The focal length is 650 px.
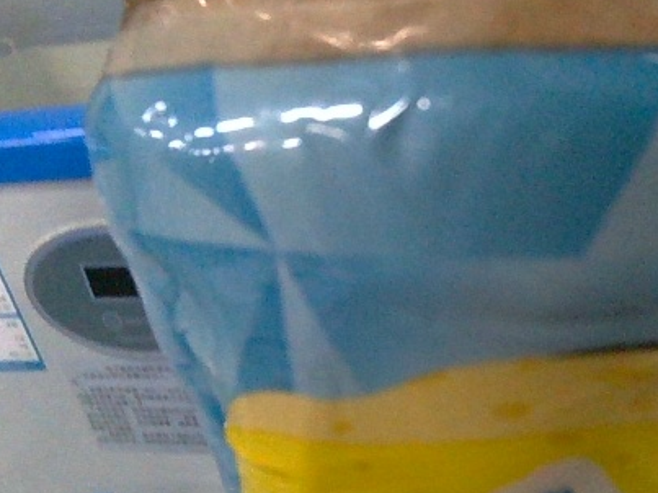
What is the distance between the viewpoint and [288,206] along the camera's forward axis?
120mm

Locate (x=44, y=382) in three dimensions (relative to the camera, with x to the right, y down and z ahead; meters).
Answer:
(-0.142, 0.069, 0.330)

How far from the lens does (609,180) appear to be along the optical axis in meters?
0.106

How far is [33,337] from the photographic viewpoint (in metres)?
0.312

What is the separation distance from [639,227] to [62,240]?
24.3 cm

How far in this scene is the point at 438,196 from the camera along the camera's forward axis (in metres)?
0.110

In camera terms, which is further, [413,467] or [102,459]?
[102,459]

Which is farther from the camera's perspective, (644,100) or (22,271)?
(22,271)

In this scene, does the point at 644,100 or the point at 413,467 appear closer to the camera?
the point at 413,467

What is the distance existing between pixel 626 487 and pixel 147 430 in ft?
0.983

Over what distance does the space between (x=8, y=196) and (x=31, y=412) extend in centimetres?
12.6

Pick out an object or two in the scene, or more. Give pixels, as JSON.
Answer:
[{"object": "plastic drink bottle", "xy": [508, 310]}]

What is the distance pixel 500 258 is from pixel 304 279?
0.034 m

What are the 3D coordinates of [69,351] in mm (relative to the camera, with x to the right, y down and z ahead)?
(-123, 50, 314)

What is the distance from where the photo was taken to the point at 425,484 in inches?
2.92

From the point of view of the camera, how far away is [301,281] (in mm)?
116

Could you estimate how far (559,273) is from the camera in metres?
0.105

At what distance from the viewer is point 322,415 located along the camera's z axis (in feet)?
0.315
